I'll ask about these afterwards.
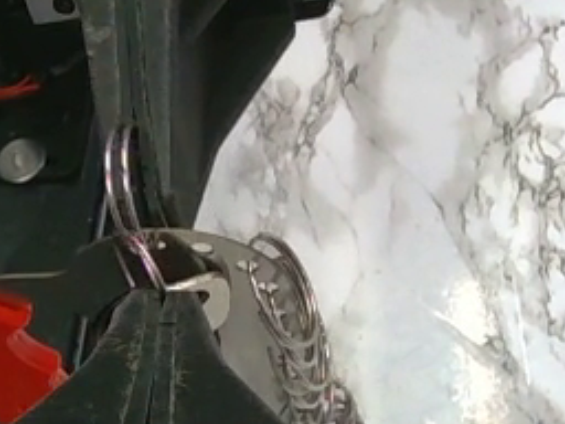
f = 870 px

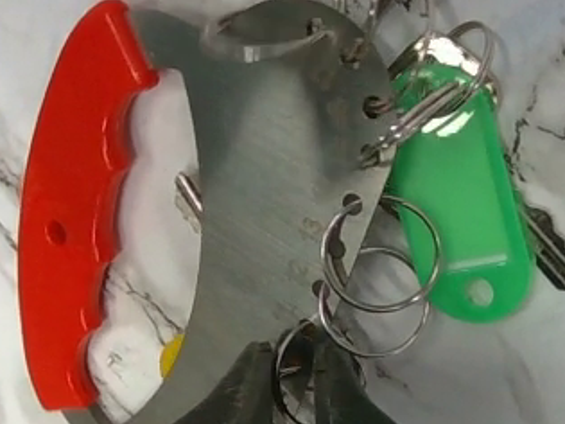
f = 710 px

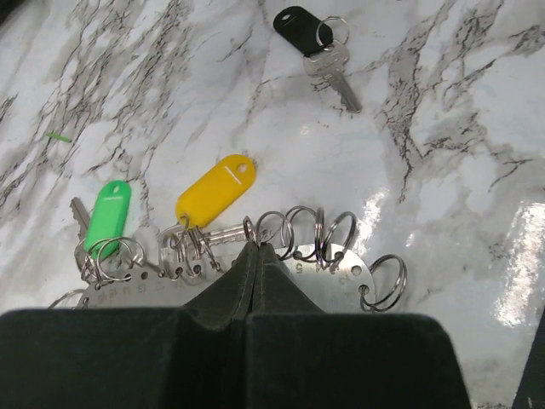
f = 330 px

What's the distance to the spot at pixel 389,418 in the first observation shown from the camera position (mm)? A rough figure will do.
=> Estimated at 396 mm.
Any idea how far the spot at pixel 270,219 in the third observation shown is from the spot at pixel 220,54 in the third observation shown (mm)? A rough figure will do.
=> My estimate is 124 mm.
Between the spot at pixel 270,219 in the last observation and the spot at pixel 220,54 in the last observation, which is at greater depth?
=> Looks like the spot at pixel 220,54 in the last observation.
